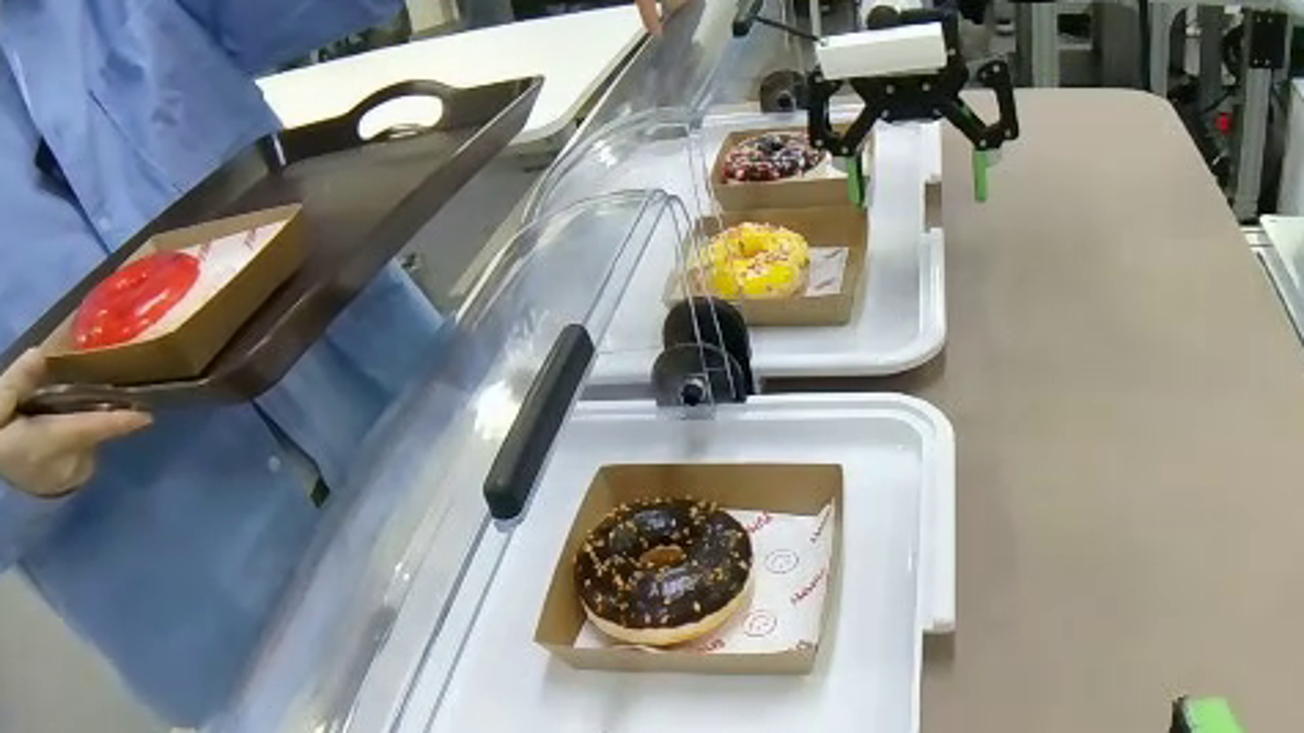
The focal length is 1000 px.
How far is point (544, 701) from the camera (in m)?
0.478
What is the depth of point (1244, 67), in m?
2.225
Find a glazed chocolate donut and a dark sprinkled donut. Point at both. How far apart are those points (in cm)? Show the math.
Glazed chocolate donut: pixel (660, 572), depth ≈ 49.9 cm
Dark sprinkled donut: pixel (775, 155), depth ≈ 86.9 cm
Difference across the image ≈ 33.2 cm
Depth difference = 86.9 − 49.9 = 37.0 cm
Total distance = √(difference across the image² + depth difference²) = √(33.2² + 37.0²) = 49.7 cm
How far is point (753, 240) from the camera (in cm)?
74.7
